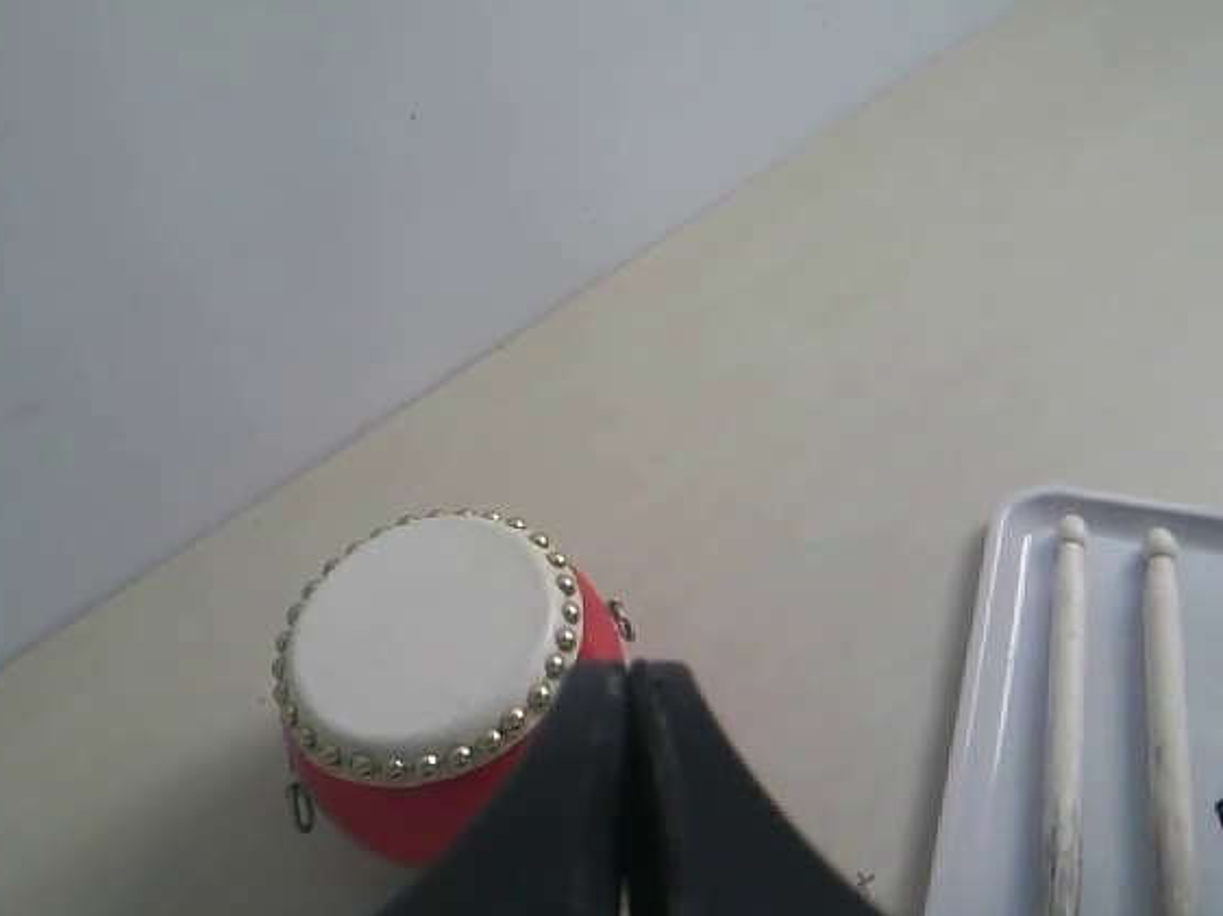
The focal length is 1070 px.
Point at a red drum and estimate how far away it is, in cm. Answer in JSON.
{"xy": [429, 645], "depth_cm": 41.4}
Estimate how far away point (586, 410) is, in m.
0.645
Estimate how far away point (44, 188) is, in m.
0.477
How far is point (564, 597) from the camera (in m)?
0.424
